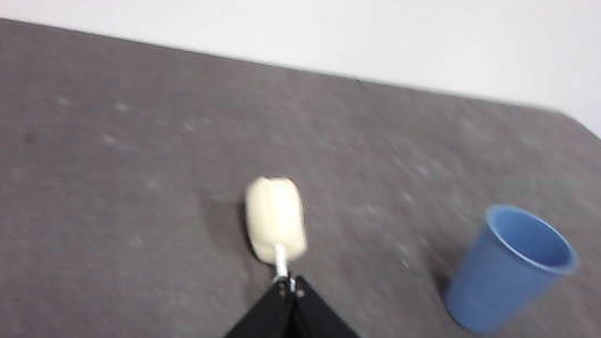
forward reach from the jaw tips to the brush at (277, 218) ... 31 cm
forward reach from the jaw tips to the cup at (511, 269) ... 26 cm
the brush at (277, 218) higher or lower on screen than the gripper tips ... higher
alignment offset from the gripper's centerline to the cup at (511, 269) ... right 18 cm, down 14 cm
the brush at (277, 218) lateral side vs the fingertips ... left
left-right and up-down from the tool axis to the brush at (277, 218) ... left 1 cm, down 11 cm
